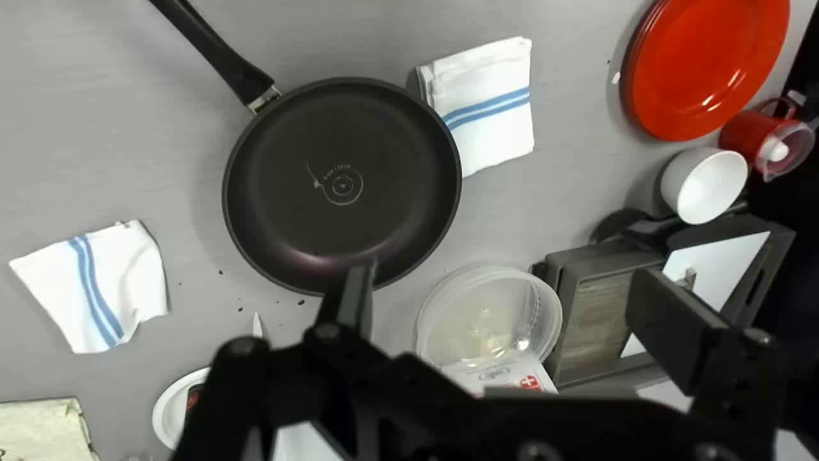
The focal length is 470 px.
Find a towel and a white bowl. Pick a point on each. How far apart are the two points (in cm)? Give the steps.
Towel: pixel (92, 277), depth ≈ 62.5 cm
White bowl: pixel (706, 171), depth ≈ 73.7 cm
Difference across the image ≈ 90.1 cm
Depth difference = 73.7 − 62.5 = 11.2 cm
Straight-line distance = √(difference across the image² + depth difference²) = √(90.1² + 11.2²) = 90.8 cm
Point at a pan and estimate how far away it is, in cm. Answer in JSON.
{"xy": [342, 181], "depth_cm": 64.3}
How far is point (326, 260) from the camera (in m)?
0.69
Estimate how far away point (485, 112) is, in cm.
63.0
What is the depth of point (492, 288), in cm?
77.2
